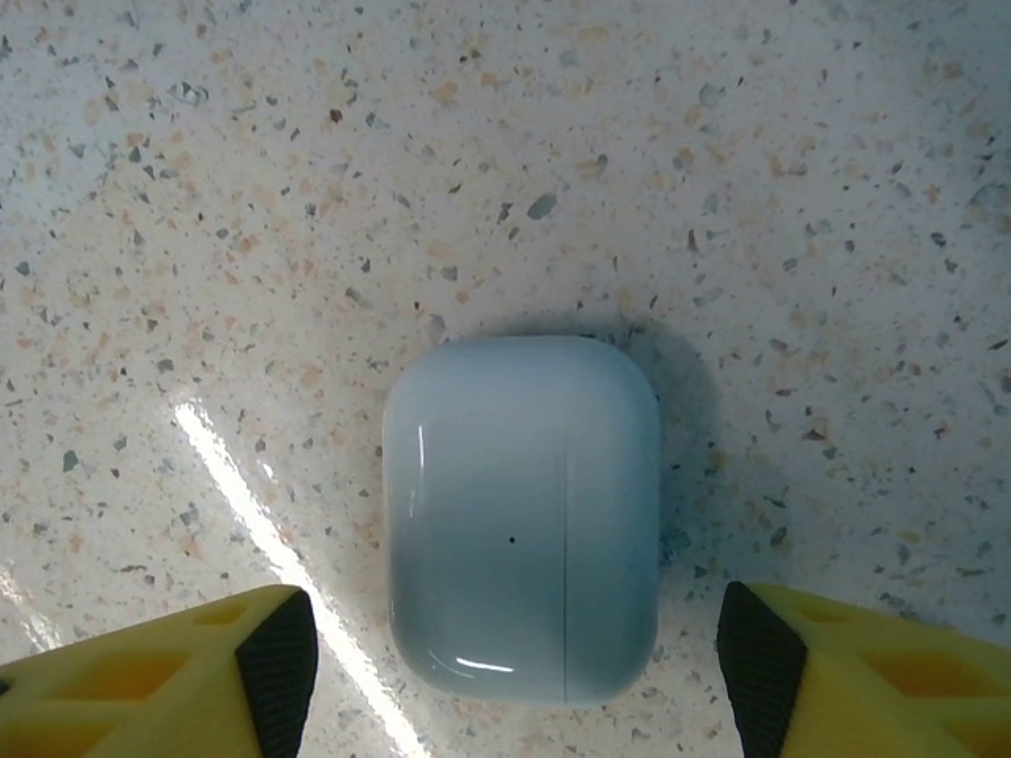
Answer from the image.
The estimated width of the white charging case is 4.2cm.
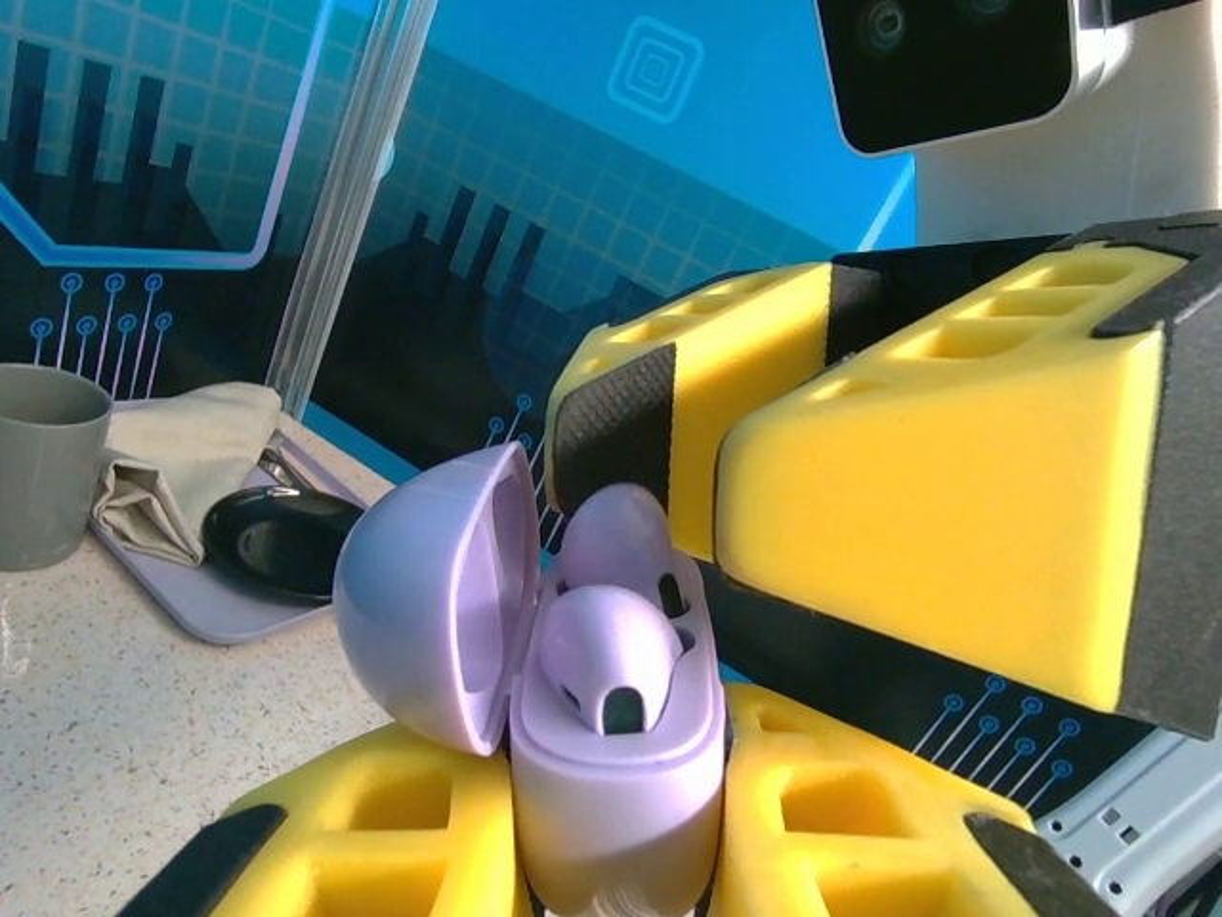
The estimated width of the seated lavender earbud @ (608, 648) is 1.4cm.
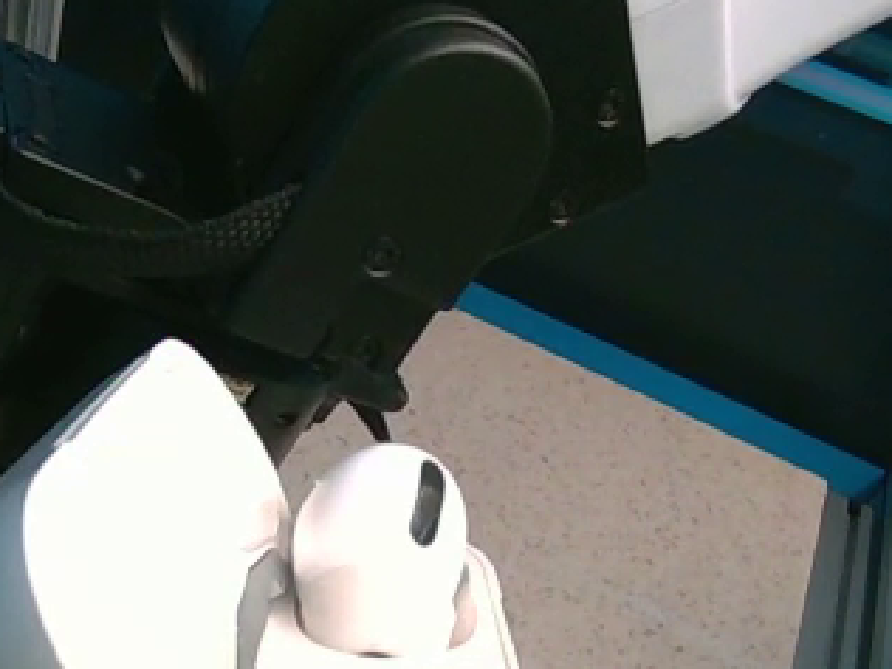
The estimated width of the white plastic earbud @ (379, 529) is 1.3cm.
